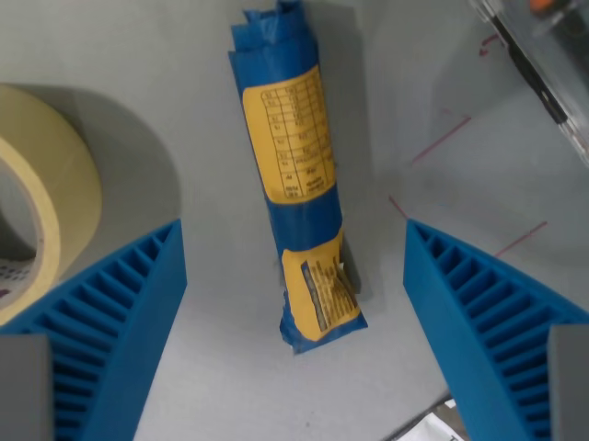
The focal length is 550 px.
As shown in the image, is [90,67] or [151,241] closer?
[151,241]

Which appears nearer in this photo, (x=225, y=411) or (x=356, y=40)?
(x=356, y=40)

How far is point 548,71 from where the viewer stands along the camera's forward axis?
0.227 m

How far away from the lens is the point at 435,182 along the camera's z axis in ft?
0.846

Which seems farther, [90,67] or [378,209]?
[378,209]

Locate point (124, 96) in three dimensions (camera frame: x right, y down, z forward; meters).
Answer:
(-0.075, -0.057, 0.243)

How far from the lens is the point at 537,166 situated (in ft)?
0.835

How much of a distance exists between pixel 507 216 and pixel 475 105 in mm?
57

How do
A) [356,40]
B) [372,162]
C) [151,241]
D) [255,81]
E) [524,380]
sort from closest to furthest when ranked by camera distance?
[524,380], [151,241], [255,81], [356,40], [372,162]

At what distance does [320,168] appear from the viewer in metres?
0.224

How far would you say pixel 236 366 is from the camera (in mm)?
298

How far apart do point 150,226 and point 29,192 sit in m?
0.066

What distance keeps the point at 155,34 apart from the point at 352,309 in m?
0.148

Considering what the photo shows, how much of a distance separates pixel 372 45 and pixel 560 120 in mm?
86

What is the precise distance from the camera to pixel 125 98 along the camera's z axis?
24.3 centimetres

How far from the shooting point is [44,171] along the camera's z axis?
0.694 feet

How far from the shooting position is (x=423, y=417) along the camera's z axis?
1.016 feet

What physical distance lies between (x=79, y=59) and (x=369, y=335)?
0.190 metres

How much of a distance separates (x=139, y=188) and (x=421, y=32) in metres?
0.143

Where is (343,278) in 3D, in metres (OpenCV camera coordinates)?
(0.021, 0.024, 0.253)

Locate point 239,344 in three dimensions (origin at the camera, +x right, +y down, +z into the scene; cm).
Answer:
(-3.0, 6.3, 29.3)

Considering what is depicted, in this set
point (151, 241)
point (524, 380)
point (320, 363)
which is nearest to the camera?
point (524, 380)

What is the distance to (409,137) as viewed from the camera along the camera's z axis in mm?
249
